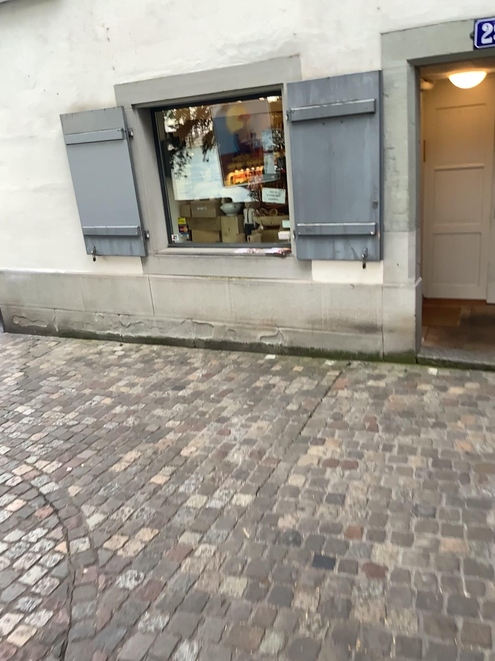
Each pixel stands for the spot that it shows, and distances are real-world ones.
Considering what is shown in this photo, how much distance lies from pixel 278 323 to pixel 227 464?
1762 mm

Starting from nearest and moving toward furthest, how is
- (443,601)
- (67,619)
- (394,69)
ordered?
(443,601) < (67,619) < (394,69)

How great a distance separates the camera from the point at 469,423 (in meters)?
3.04

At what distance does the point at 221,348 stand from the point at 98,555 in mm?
2520

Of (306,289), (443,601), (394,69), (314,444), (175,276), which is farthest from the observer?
(175,276)

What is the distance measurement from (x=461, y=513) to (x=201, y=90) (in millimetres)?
3351

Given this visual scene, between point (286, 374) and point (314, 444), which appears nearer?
point (314, 444)

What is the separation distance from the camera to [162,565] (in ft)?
7.25

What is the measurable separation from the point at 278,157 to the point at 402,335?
1669mm

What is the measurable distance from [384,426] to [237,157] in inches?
101

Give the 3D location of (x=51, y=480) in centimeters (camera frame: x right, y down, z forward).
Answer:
(-106, 85, 297)

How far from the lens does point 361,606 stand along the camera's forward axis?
1.89m

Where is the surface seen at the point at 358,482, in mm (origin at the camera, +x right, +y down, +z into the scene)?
(532, 758, 2607)

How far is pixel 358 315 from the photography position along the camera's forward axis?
4.13 metres

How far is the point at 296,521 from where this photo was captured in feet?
7.81

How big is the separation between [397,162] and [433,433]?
1800mm

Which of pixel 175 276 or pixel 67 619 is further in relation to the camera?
pixel 175 276

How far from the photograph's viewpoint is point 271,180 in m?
4.45

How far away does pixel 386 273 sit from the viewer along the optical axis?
3.94 m

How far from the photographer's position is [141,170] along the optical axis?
461 centimetres

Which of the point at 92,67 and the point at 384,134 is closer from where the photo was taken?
the point at 384,134

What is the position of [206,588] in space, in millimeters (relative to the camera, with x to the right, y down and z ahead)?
(-150, 990, 2049)

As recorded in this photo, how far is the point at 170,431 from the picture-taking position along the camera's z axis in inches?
132
